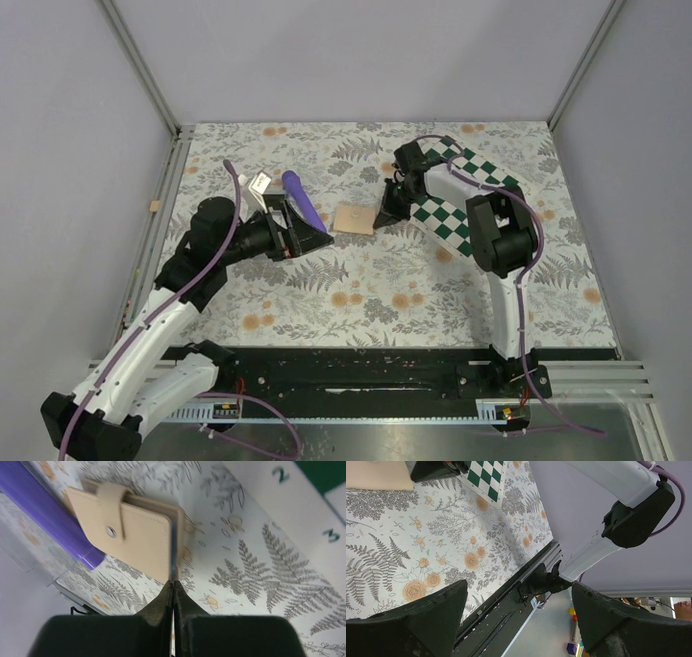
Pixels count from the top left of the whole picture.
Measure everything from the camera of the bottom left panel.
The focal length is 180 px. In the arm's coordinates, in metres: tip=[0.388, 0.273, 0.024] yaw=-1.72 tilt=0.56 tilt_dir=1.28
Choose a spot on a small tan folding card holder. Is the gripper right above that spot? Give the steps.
Small tan folding card holder: pixel (134, 539)
Going straight down, the gripper lands at: (183, 570)
Gap right in the picture ≈ -0.033 m
Gap up in the picture ≈ 0.033 m
Picture right, in the arm's axes = (cos(yaw), sin(yaw)) = (cos(-1.72), sin(-1.72)) = (-0.149, -0.989)
Picture up, in the arm's axes = (-sin(yaw), cos(yaw)) = (0.989, -0.149)
Move = gap right * picture right + gap up * picture up = -0.033 * (-0.149, -0.989) + 0.033 * (0.989, -0.149) = (0.038, 0.028) m
Target = tip + move = (0.388, 0.273) + (0.038, 0.028) = (0.426, 0.301) m
Distance to move = sqrt(0.038^2 + 0.028^2) = 0.047 m
Lined up (within 0.02 m)? 0.047 >= 0.02, so no
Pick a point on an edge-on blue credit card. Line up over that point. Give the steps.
Edge-on blue credit card: pixel (173, 553)
Going straight down, the gripper lands at: (183, 570)
Gap right in the picture ≈ -0.002 m
Gap up in the picture ≈ 0.029 m
Picture right, in the arm's axes = (cos(yaw), sin(yaw)) = (cos(-1.72), sin(-1.72)) = (-0.149, -0.989)
Picture up, in the arm's axes = (-sin(yaw), cos(yaw)) = (0.989, -0.149)
Move = gap right * picture right + gap up * picture up = -0.002 * (-0.149, -0.989) + 0.029 * (0.989, -0.149) = (0.029, -0.002) m
Target = tip + move = (0.388, 0.273) + (0.029, -0.002) = (0.417, 0.271) m
Distance to move = sqrt(0.029^2 + (-0.002)^2) = 0.029 m
Lined up before the move (within 0.02 m)? 0.029 >= 0.02, so no
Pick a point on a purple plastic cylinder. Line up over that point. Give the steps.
Purple plastic cylinder: pixel (41, 510)
Going straight down, the gripper lands at: (183, 570)
Gap right in the picture ≈ -0.161 m
Gap up in the picture ≈ 0.024 m
Picture right, in the arm's axes = (cos(yaw), sin(yaw)) = (cos(-1.72), sin(-1.72)) = (-0.149, -0.989)
Picture up, in the arm's axes = (-sin(yaw), cos(yaw)) = (0.989, -0.149)
Move = gap right * picture right + gap up * picture up = -0.161 * (-0.149, -0.989) + 0.024 * (0.989, -0.149) = (0.048, 0.156) m
Target = tip + move = (0.388, 0.273) + (0.048, 0.156) = (0.436, 0.429) m
Distance to move = sqrt(0.048^2 + 0.156^2) = 0.163 m
Lined up before the move (within 0.02 m)? 0.163 >= 0.02, so no
